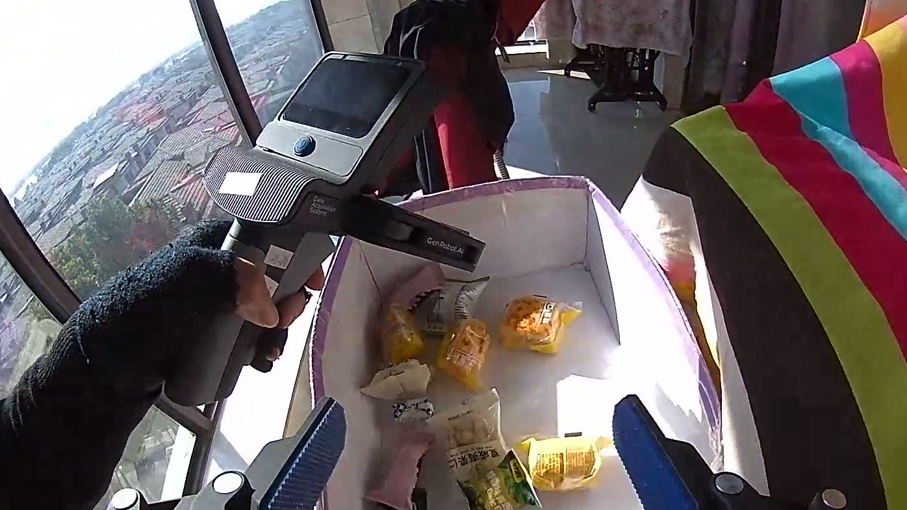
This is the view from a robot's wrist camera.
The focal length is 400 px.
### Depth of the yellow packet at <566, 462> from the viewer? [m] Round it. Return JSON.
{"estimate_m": 0.28}

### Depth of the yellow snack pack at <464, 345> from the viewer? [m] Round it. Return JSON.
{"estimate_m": 0.37}

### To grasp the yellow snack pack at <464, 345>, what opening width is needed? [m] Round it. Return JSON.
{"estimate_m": 0.04}

